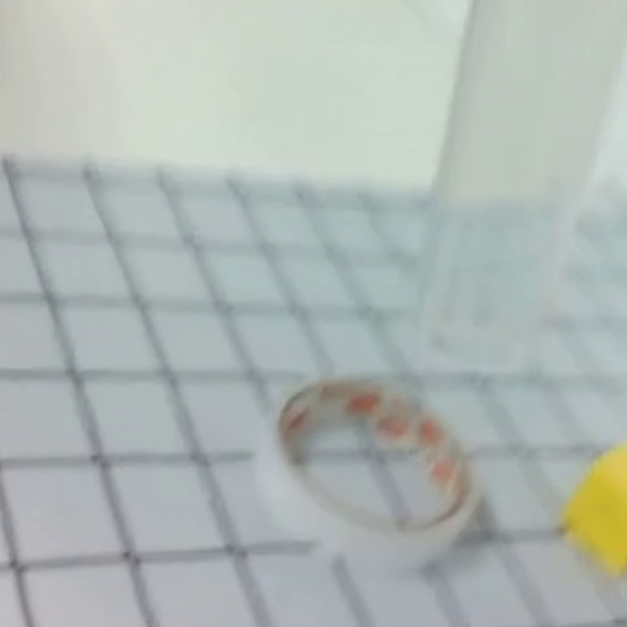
1. How wide does the tape roll located at (x=369, y=468) measure?
[a] 8.5 centimeters
[b] 16.5 centimeters
[a]
2. Distance of the tape roll located at (x=369, y=468) from the lens?
[a] 32.7 centimeters
[b] 19.6 centimeters
[c] 91.4 centimeters
[d] 54.7 centimeters
[d]
